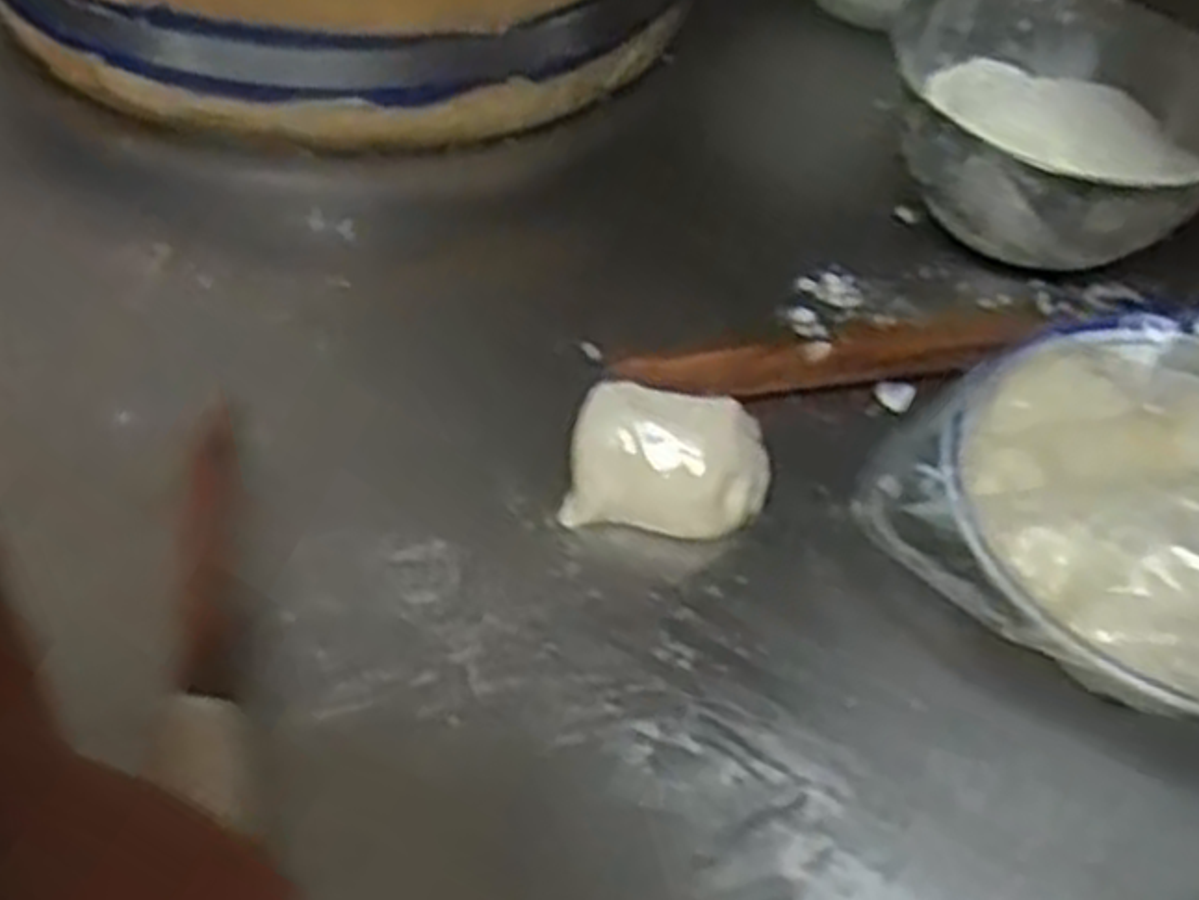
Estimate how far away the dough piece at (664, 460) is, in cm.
66.2
